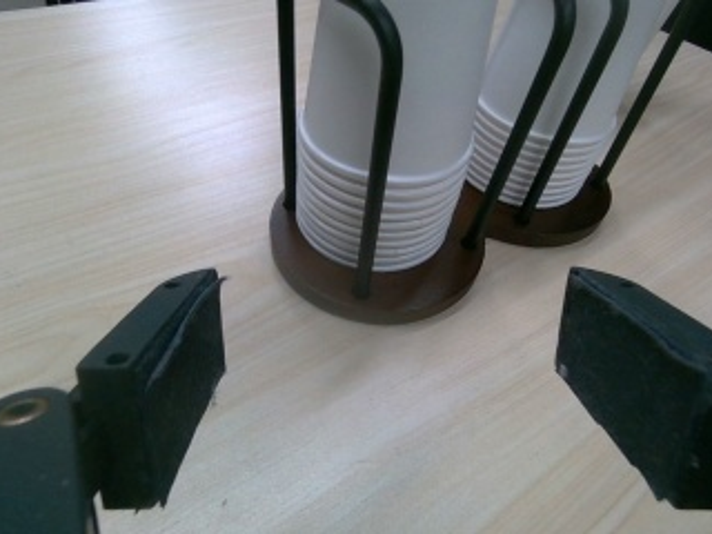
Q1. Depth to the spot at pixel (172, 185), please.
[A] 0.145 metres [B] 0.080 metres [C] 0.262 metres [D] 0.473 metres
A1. C

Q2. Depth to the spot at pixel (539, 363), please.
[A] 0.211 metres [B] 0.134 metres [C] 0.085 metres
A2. A

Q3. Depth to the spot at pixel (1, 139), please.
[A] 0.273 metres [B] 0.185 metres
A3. A

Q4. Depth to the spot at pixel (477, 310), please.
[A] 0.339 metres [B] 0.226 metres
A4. B

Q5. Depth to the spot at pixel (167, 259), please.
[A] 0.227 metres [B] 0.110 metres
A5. A

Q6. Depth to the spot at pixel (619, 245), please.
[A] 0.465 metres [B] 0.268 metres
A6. B

